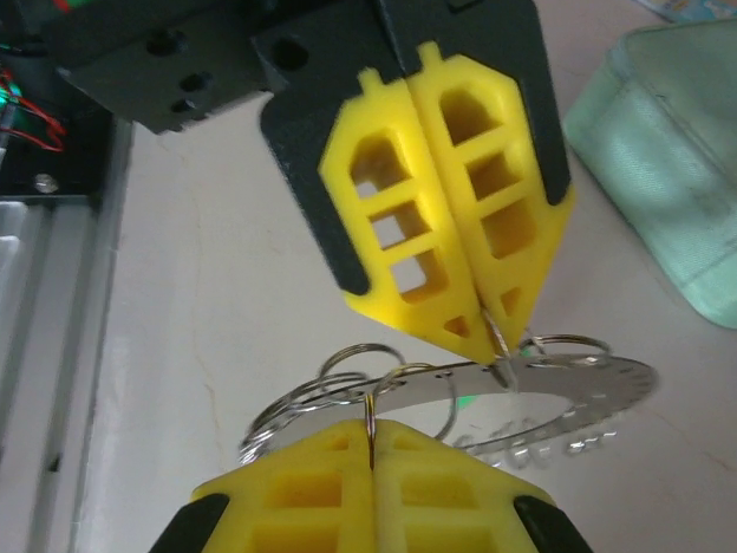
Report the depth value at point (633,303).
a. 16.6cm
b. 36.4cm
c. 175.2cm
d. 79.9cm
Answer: b
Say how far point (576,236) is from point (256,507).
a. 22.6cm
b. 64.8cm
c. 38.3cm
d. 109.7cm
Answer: c
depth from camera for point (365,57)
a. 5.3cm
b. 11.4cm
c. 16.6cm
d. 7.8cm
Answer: d
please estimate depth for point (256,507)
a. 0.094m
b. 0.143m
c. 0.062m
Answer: c
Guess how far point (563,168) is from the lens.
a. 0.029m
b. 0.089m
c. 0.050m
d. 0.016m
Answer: b
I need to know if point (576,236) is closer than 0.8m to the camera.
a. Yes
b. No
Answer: a
